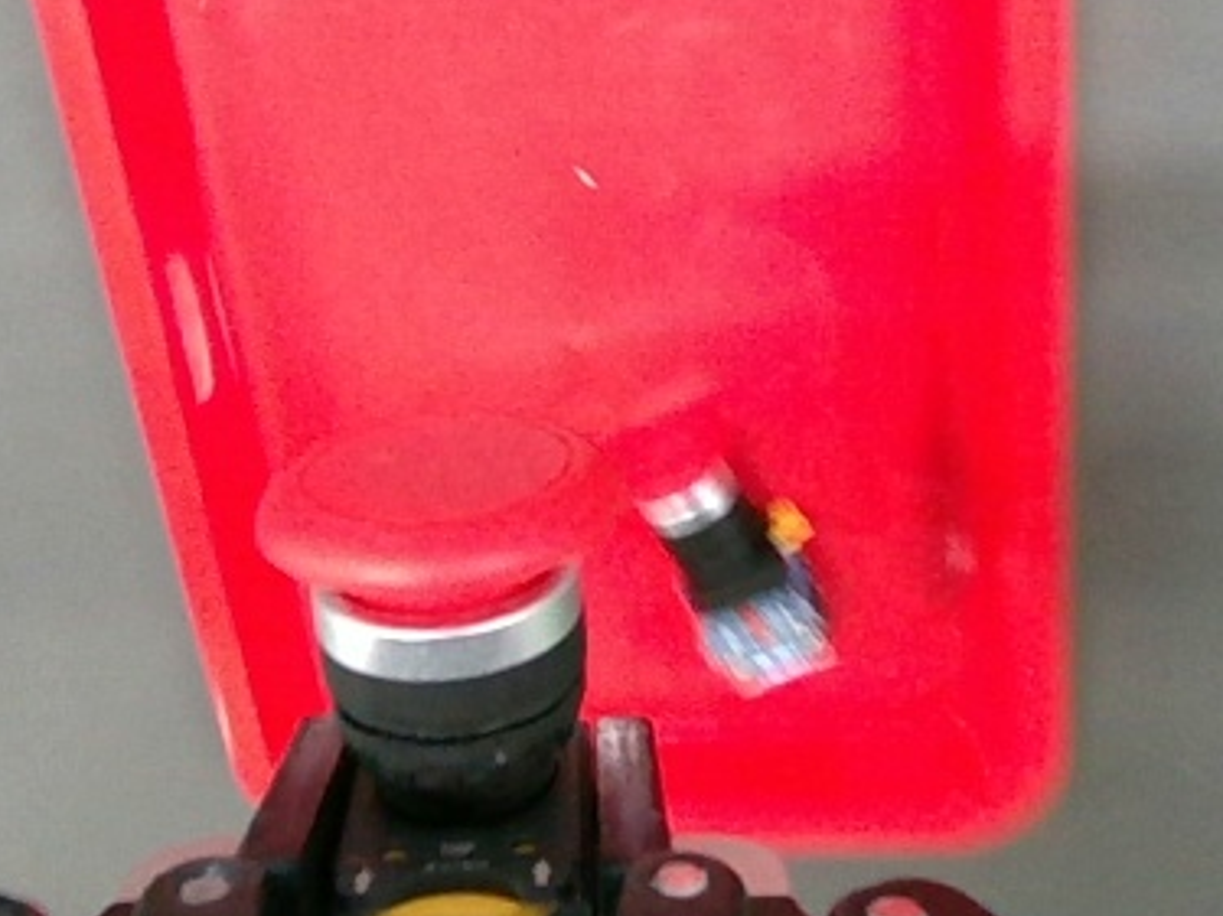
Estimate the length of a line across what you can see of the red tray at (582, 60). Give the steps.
True size ~ 26.6 cm
Opposite edges: (99, 246), (1064, 246)
Size in pixels = 1064 - 99 = 965 px
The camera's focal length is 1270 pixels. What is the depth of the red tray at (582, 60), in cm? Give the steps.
Distance = focal length * true size / size in pixels = 1270 * 26.6 / 965 = 35.0 cm
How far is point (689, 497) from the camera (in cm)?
36.4
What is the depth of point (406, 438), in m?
0.146
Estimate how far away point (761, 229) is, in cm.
35.8
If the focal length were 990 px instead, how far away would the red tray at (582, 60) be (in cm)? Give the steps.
Distance = focal length * true size / size in pixels = 990 * 26.6 / 965 = 27.3 cm
